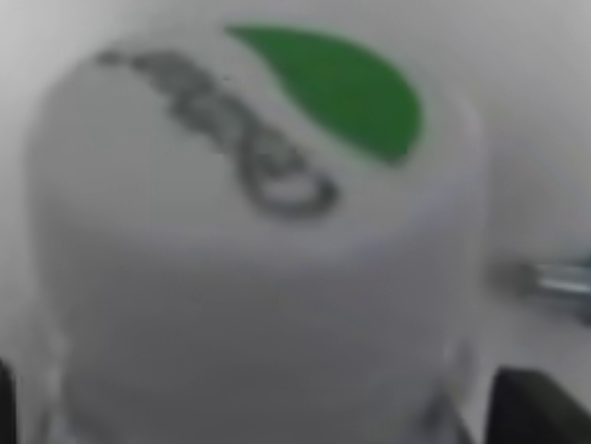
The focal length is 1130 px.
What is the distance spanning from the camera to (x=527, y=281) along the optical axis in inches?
7.00

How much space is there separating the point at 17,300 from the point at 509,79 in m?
0.08

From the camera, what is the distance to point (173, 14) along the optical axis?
6.28 inches

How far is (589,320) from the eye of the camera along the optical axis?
0.594ft

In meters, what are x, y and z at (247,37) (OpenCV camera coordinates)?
(-0.007, -0.027, 0.162)

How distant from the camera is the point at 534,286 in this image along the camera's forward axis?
0.18 m

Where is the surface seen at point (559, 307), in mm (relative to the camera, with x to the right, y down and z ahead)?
(41, 13, 180)

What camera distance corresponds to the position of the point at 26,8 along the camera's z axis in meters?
0.16

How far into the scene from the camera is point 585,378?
0.18 meters

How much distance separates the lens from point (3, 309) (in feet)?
0.55

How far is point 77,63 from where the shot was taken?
15.9 cm

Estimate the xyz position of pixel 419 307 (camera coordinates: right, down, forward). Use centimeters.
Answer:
(1.8, 1.2, 17.0)

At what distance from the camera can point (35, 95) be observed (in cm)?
16.0
